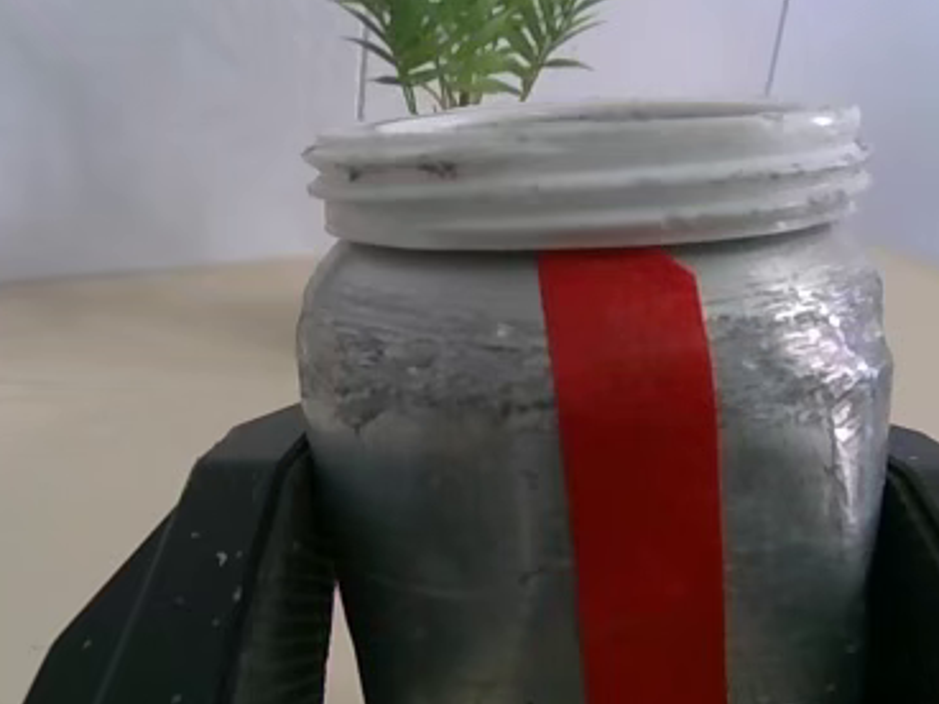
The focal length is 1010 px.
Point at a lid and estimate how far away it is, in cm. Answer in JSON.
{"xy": [641, 169], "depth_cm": 6.7}
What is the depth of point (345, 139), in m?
0.074
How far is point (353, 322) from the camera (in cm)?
7.4
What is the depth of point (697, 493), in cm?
6.5
